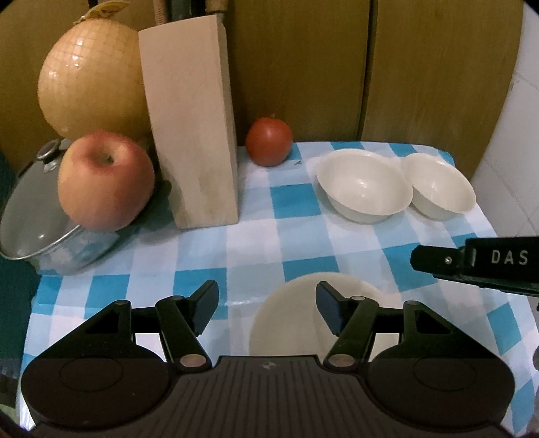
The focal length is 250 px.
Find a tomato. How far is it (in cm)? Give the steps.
Position in the image: (268, 142)
Opposite edges: (245, 138), (291, 145)
Apparent span = √((291 − 245)² + (145 − 138)²) = 47 px
Physical span ≈ 6.3 cm
Distance from the camera = focal length × physical span / apparent span = 250 × 6.3 / 47 = 33.5 cm
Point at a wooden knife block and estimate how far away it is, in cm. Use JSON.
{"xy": [184, 58], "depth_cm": 16.6}
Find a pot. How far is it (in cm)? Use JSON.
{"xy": [68, 251], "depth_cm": 19.2}
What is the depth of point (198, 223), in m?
0.271
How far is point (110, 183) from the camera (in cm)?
14.2
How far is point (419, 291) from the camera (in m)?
0.218
